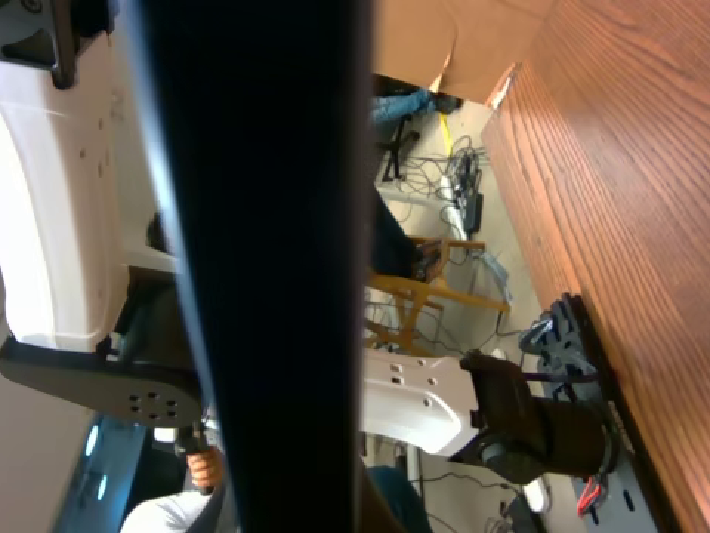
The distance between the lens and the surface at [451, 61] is 78.6 centimeters.
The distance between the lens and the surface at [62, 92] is 18.2 centimeters.
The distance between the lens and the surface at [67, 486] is 366.6 centimeters.
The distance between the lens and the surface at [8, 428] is 356.6 centimeters.
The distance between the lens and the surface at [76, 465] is 374.6 centimeters.
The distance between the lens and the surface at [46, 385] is 29.1 centimeters.
